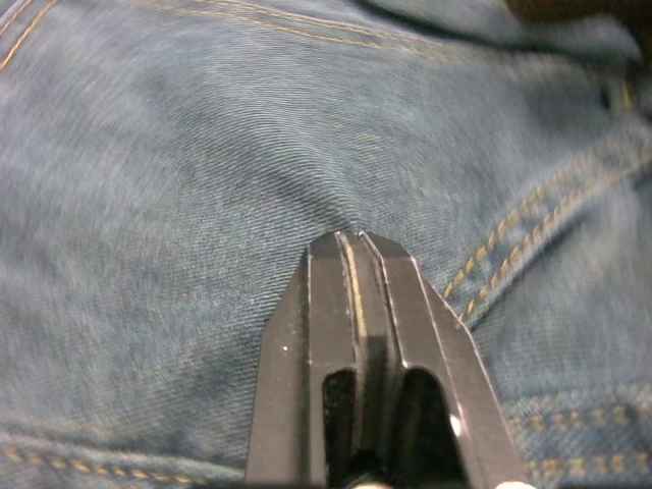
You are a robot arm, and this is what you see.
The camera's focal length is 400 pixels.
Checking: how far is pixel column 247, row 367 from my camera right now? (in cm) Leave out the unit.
8.1
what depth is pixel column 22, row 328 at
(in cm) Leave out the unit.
8.6
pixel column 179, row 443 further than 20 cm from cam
No.
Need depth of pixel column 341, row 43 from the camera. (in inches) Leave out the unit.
5.2
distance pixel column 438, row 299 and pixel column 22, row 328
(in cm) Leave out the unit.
8.7
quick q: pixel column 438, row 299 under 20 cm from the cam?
Yes.
